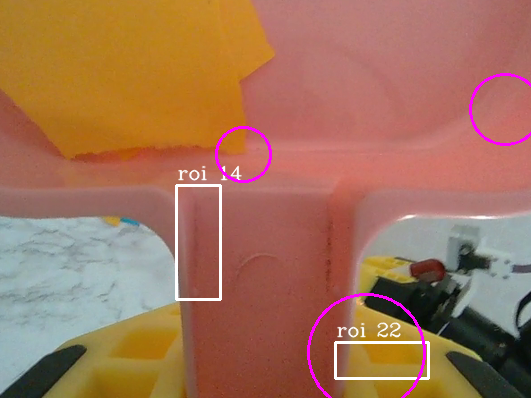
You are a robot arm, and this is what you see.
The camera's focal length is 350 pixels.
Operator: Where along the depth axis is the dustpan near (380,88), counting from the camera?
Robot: 8.0cm
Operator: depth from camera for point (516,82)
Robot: 7.5cm
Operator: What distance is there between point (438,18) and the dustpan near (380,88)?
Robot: 1.9cm
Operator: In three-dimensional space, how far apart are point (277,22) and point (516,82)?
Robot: 5.3cm
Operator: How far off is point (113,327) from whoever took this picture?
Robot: 7.2cm
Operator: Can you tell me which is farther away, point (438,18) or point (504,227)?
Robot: point (504,227)
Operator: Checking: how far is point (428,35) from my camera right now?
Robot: 7.7cm
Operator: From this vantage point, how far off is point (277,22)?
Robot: 7.7cm
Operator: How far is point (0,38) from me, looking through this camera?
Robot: 6.7cm
